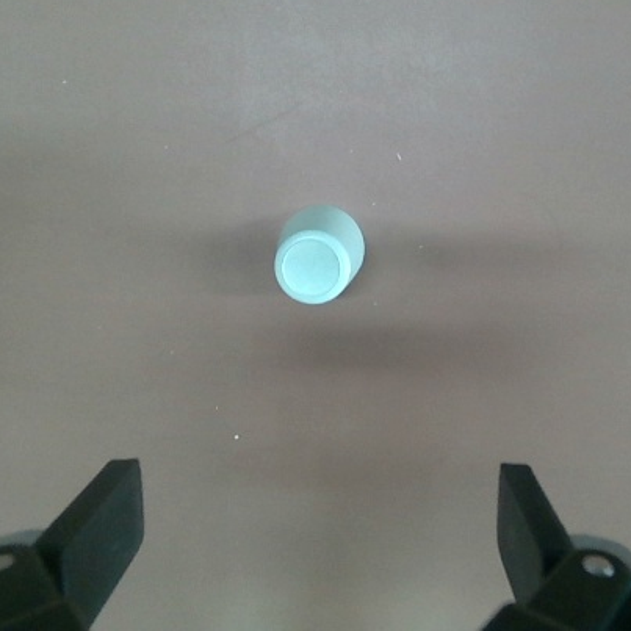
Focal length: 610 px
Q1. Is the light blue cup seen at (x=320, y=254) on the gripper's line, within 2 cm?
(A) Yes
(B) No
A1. (B) No

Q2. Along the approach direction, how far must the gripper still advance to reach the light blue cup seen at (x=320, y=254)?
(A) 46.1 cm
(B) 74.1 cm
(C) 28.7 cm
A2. (C) 28.7 cm

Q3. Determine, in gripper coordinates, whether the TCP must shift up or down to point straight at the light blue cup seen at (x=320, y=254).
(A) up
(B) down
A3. (A) up

